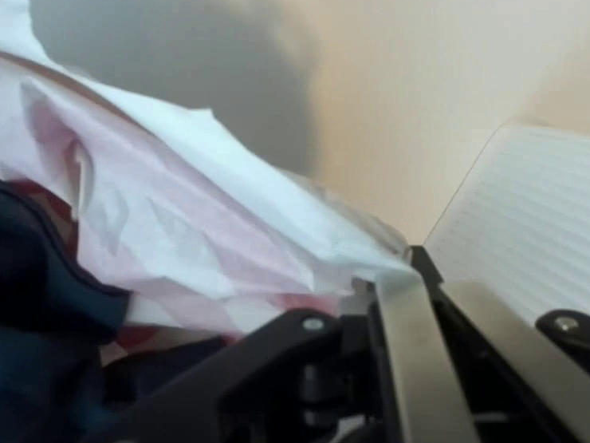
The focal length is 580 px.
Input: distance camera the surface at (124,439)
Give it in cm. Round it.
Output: 9 centimeters
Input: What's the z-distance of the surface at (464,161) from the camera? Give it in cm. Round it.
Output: 35 centimeters
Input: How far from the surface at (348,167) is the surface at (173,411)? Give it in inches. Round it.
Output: 10 inches
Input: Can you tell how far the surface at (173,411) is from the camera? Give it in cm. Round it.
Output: 9 centimeters
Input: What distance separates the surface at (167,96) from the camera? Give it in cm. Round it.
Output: 31 centimeters
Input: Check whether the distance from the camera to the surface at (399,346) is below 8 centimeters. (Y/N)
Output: N
